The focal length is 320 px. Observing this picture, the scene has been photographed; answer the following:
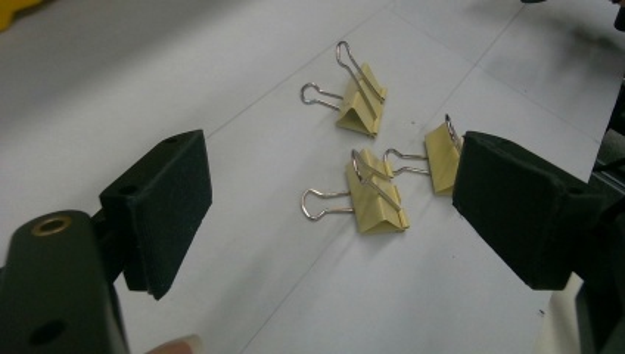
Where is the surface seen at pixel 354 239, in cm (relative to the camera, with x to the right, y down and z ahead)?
(2.2, 3.3, 17.0)

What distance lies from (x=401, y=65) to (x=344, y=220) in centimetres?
13.9

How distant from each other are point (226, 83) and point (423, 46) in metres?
0.164

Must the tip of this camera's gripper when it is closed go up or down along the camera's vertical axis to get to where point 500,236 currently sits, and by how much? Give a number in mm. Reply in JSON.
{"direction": "down", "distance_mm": 20}

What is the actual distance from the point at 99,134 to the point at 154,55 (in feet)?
0.218

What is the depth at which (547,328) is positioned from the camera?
0.538 feet

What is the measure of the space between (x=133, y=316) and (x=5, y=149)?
11.1cm

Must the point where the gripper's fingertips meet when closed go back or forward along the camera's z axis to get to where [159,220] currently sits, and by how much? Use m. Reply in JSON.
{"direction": "back", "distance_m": 0.033}

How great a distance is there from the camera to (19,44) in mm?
193

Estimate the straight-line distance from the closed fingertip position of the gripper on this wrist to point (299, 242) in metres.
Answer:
0.069

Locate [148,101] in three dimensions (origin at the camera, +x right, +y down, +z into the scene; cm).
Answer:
(-9.8, -4.5, 19.0)

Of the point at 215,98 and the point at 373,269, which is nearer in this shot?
the point at 373,269

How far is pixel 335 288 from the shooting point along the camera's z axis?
15.7 centimetres

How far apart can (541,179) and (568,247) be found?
16 mm

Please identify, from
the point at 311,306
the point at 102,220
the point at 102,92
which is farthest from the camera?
the point at 102,92

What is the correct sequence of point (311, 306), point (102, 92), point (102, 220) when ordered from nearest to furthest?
point (102, 220) < point (311, 306) < point (102, 92)

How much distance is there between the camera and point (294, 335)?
0.472 feet

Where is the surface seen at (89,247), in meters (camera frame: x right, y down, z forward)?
(-0.042, 0.013, 0.059)

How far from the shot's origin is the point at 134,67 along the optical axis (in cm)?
20.0

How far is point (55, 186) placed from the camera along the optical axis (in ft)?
0.514

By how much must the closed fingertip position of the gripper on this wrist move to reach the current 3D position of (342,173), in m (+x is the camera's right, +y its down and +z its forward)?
(0.013, 0.002, 0.081)

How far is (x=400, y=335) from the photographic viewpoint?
15.1 centimetres

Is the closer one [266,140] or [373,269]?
[373,269]

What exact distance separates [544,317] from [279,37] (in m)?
0.240

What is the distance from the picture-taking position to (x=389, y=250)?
0.171 m

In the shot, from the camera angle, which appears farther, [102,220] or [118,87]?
[118,87]

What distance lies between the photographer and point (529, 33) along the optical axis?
0.977ft
